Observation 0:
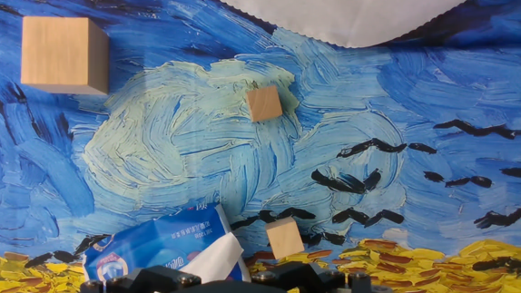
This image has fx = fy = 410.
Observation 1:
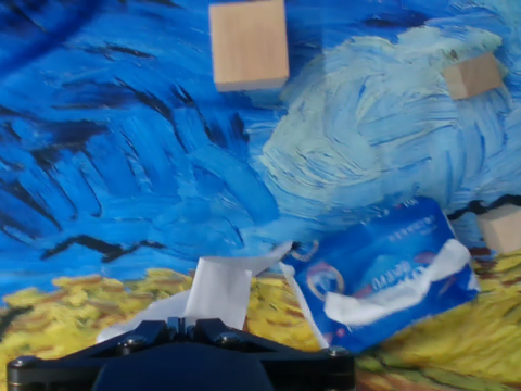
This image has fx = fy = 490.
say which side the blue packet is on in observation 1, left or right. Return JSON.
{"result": "right"}
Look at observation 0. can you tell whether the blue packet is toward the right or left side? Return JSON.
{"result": "left"}
